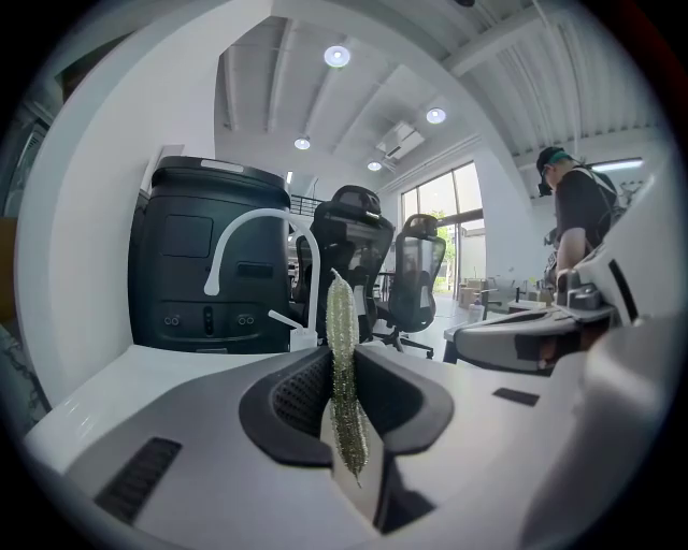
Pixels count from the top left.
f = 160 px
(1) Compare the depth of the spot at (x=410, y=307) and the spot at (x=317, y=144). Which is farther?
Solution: The spot at (x=317, y=144).
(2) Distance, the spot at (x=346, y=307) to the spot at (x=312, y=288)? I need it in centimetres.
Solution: 22.1cm.
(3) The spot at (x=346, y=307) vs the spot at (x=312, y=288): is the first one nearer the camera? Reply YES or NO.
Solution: YES.
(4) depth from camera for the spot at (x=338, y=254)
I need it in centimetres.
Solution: 76.9cm.
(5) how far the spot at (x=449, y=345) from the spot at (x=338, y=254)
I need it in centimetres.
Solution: 66.1cm.
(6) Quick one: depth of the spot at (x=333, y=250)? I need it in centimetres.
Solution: 75.1cm.
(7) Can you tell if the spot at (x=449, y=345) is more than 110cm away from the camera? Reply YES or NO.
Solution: NO.
